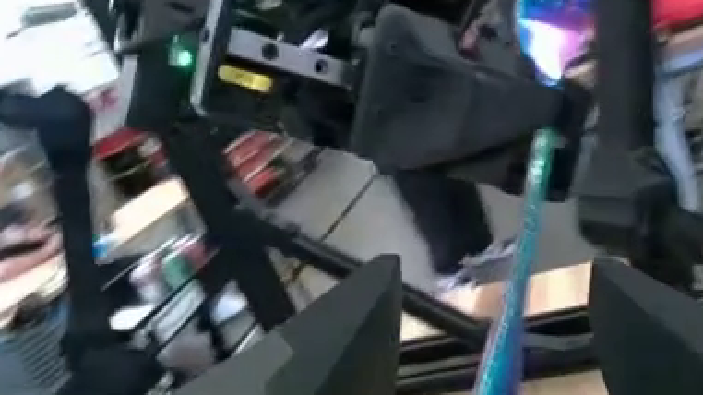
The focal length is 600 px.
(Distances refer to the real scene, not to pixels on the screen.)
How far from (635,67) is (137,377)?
2.018ft

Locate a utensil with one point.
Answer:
(519, 314)

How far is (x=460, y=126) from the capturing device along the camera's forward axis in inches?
8.46

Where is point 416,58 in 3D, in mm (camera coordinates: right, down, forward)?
(24, -51, 216)

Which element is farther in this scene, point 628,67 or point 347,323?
point 628,67

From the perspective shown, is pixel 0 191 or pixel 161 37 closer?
pixel 161 37

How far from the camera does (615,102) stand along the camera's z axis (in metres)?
0.447

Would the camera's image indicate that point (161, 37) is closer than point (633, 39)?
Yes

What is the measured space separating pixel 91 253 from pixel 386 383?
2.355 feet

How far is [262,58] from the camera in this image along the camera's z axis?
0.215 metres

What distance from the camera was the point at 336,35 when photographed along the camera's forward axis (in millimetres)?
226

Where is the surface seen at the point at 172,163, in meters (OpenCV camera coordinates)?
(-0.152, -0.030, 0.549)

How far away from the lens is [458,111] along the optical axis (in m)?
0.214

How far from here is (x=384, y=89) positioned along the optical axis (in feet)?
0.714

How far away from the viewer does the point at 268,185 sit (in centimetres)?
483.9

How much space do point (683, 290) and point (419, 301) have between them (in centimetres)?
23.2

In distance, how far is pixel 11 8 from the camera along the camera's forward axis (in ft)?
10.163

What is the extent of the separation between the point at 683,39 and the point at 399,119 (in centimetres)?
177.2
